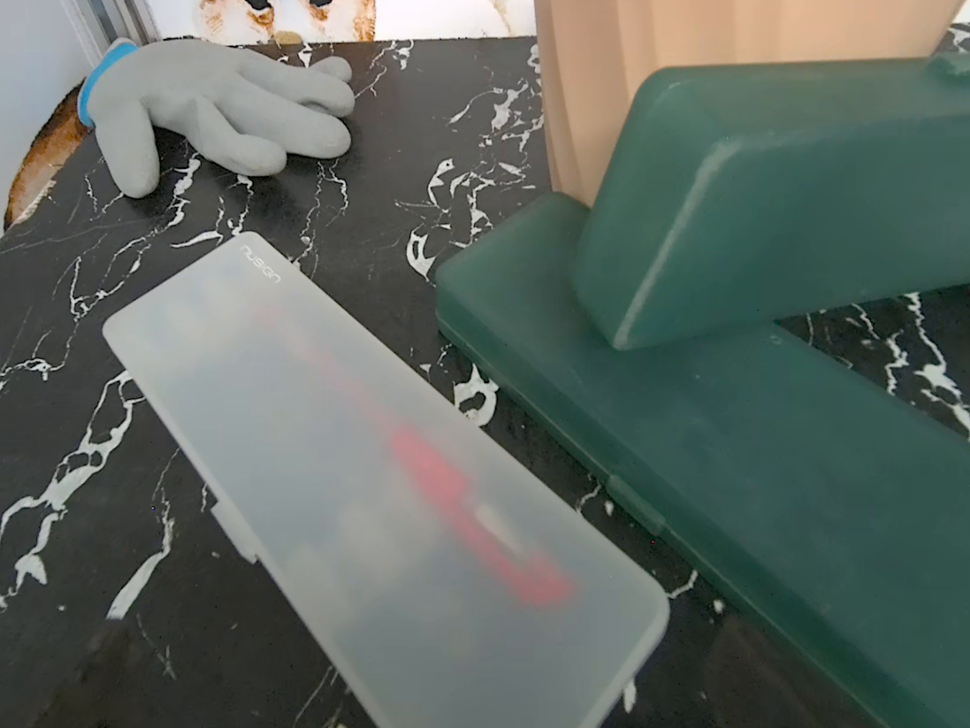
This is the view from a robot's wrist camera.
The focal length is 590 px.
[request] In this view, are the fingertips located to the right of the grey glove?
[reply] yes
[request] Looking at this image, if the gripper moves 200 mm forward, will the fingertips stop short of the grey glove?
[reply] yes
